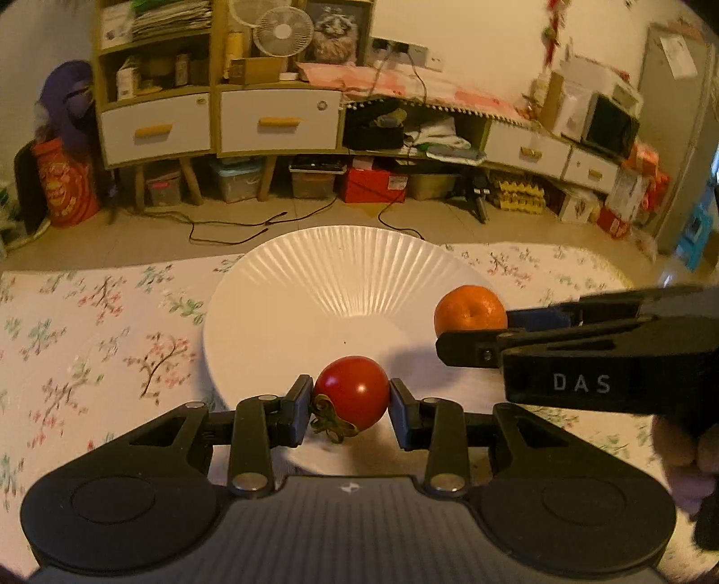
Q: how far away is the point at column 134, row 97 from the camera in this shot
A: 68.3 centimetres
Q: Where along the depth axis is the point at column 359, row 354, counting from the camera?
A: 22.8 centimetres
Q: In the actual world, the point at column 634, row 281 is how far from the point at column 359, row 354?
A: 154.3 centimetres
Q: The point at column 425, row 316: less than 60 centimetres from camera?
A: yes
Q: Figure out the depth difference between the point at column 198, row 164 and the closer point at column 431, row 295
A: 69.2 centimetres
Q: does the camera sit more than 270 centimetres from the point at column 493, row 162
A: no
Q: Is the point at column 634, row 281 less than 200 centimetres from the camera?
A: yes
